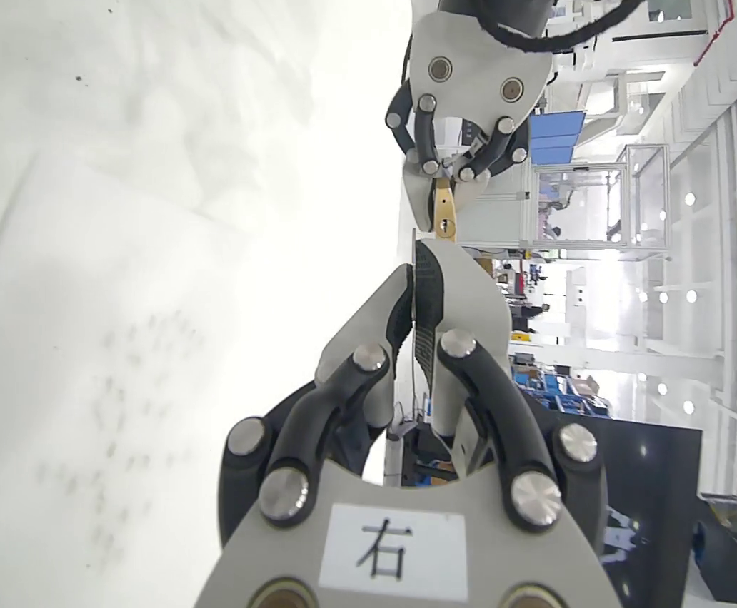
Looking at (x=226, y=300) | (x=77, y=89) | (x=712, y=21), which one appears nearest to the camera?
(x=77, y=89)

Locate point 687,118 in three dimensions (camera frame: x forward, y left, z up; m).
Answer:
(3.803, -4.317, 2.479)

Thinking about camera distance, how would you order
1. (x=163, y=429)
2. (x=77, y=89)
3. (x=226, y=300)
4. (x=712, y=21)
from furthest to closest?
(x=712, y=21), (x=226, y=300), (x=163, y=429), (x=77, y=89)

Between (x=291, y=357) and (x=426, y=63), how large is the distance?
0.271 metres

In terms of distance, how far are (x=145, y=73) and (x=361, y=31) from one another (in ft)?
1.004

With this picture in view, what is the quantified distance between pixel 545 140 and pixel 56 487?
713.1 centimetres

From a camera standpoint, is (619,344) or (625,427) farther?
(619,344)

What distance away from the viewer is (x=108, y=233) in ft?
0.619

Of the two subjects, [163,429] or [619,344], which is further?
[619,344]

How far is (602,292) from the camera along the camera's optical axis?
5033 millimetres

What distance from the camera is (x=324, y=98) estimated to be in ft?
1.117

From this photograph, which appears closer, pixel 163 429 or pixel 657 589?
pixel 163 429

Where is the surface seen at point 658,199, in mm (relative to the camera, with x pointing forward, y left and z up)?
(2734, -2654, 934)

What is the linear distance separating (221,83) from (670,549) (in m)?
2.448

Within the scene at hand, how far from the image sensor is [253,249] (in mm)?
283

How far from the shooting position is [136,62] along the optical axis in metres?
0.186

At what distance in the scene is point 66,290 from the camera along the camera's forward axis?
0.575ft

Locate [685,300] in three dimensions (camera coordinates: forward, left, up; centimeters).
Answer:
(437.9, -454.5, 0.7)

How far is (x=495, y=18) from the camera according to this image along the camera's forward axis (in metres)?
0.141

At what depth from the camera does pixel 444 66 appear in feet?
0.522

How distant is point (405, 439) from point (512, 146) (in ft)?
7.946

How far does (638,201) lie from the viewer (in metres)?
2.769

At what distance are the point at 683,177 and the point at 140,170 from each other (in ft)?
21.740
